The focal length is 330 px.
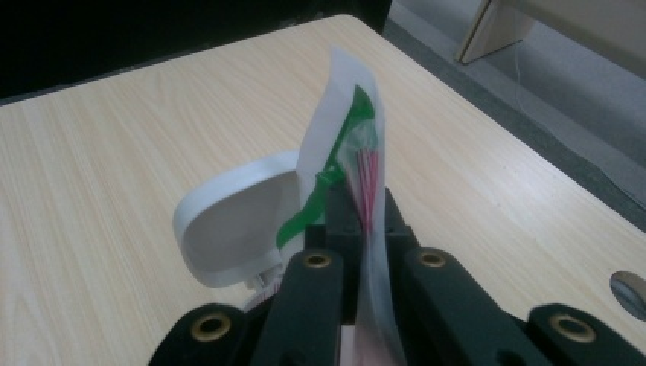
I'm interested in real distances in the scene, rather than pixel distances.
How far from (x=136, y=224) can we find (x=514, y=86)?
1.76 metres

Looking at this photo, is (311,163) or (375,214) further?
(311,163)

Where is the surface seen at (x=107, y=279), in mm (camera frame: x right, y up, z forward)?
(-177, -80, 271)

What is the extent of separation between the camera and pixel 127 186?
32.5cm

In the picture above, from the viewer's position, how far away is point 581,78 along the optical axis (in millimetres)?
1688

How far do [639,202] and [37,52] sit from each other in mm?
1848

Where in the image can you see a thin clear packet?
(351, 144)

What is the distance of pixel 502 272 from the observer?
0.31 meters

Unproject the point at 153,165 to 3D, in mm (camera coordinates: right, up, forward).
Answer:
(-176, 18, 343)

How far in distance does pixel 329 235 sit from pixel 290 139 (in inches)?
12.36

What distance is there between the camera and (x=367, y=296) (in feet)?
0.25

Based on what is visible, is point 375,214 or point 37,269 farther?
point 37,269

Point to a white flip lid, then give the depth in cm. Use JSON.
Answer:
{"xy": [232, 221], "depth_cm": 14.0}

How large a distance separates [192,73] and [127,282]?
10.89 inches

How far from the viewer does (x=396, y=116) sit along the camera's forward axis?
16.80 inches

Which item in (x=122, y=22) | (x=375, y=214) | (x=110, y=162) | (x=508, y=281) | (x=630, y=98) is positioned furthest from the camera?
(x=630, y=98)

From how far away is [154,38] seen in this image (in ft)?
2.15

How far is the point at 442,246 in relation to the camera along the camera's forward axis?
323mm

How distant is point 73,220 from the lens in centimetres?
29.9
